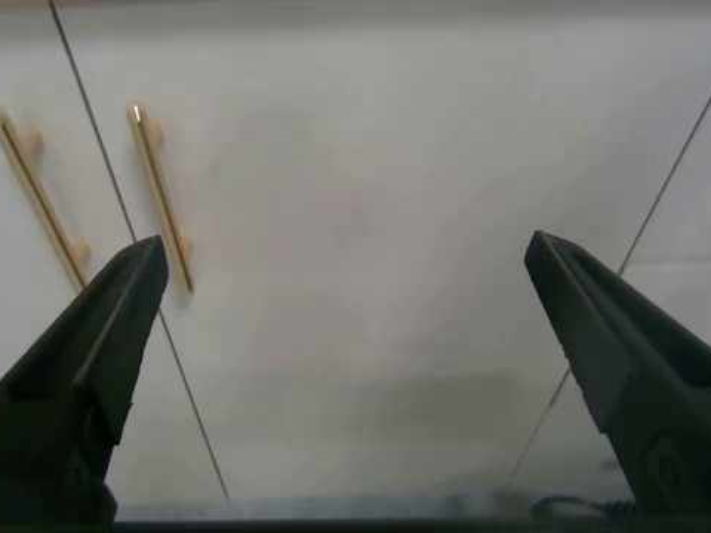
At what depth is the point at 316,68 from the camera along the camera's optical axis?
0.255 meters

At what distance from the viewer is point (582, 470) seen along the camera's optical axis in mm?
689

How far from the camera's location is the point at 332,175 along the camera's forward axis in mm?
303

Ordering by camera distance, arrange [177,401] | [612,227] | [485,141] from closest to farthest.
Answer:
[485,141]
[612,227]
[177,401]

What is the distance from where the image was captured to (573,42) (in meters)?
0.264

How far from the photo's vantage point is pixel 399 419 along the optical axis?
1.751ft

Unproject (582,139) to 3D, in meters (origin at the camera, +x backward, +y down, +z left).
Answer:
(-0.309, -0.078, -0.140)

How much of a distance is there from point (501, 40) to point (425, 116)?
0.054m

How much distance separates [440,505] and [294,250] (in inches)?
22.97

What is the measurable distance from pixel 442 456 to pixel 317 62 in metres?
0.518

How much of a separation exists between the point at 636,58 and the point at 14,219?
0.389 m

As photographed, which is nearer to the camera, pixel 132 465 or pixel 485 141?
pixel 485 141

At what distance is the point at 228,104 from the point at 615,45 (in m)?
0.212

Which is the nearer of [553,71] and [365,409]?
[553,71]

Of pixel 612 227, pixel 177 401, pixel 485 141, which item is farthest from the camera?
pixel 177 401

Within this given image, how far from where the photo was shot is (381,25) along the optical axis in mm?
245

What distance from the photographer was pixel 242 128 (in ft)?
0.895

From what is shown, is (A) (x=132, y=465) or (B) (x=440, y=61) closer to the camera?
(B) (x=440, y=61)

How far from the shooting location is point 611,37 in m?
0.265

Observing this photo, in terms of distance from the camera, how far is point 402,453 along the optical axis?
59.6 centimetres

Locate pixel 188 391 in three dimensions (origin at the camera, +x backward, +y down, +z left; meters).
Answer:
(-0.456, 0.124, 0.165)

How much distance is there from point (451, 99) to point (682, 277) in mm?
276

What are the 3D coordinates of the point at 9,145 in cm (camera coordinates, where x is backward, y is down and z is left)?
(-25.7, -7.0, 19.9)
